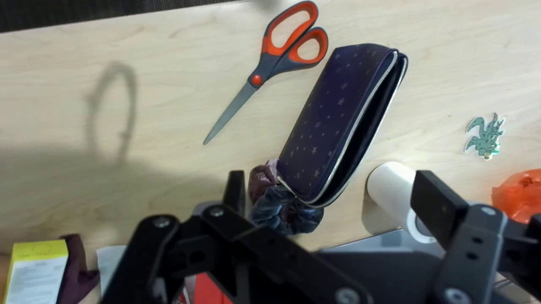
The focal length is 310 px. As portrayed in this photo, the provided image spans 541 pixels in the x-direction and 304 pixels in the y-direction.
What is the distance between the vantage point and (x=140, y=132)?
15.06 inches

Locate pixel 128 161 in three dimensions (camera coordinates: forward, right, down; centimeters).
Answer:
(39.0, -18.1, 1.1)

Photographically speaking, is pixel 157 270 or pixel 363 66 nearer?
pixel 157 270

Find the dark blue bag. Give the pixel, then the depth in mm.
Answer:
(329, 118), 329 mm

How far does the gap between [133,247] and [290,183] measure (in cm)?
28.2

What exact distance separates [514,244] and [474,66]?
1.289ft

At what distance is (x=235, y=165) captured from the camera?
0.412 m

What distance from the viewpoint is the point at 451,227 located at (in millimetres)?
127

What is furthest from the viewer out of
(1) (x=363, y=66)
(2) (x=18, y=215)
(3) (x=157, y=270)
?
(2) (x=18, y=215)

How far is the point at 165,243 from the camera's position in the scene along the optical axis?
0.322ft

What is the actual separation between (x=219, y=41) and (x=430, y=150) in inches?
12.96

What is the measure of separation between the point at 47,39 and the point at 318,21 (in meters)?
0.307

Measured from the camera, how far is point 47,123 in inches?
14.35

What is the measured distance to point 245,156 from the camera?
0.411 meters

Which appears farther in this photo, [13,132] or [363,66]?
[13,132]

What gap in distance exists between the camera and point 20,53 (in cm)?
34.1

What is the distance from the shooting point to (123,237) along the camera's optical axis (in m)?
0.417

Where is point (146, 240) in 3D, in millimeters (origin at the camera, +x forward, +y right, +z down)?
(99, -40, 28)
